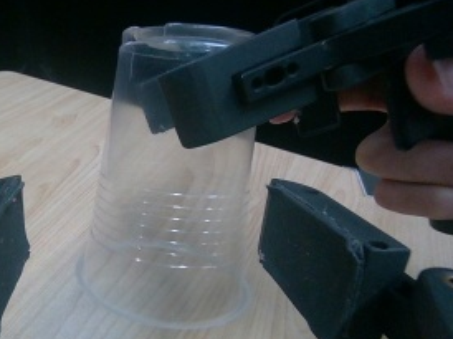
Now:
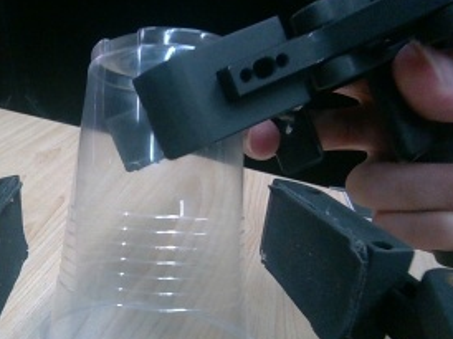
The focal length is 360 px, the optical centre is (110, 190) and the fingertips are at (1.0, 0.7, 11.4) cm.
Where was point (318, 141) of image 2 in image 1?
[337, 109]
